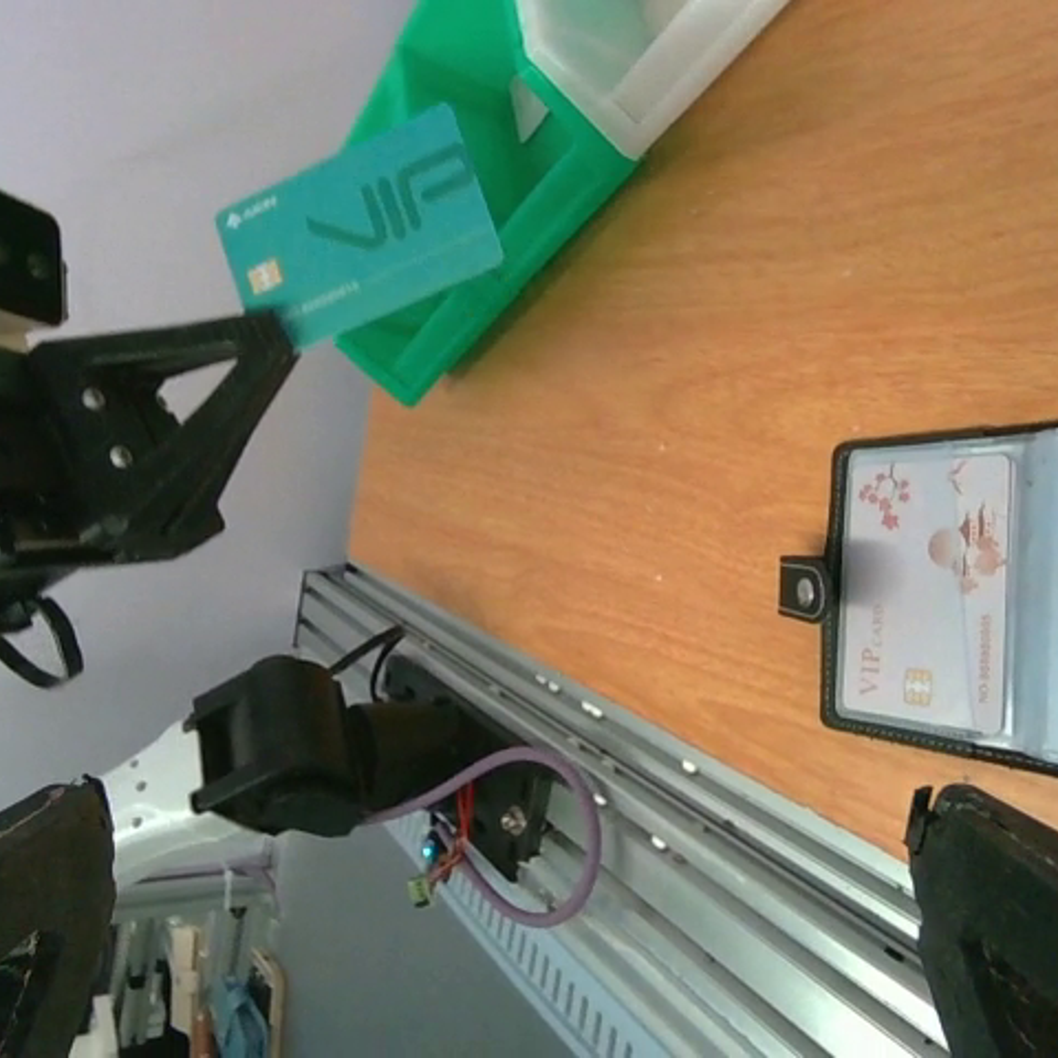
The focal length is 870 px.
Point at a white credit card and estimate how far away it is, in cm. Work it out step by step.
Position in the image: (929, 538)
Edge pixels: (920, 723), (931, 452)
Size in pixels = √((931 − 920)² + (723 − 452)²) = 271 px
True size ≈ 8.8 cm
Depth = focal length × true size ÷ size in pixels = 870 × 8.8 ÷ 271 = 28.3 cm
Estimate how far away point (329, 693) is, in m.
0.47
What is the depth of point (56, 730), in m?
0.72
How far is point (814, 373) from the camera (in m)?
0.34
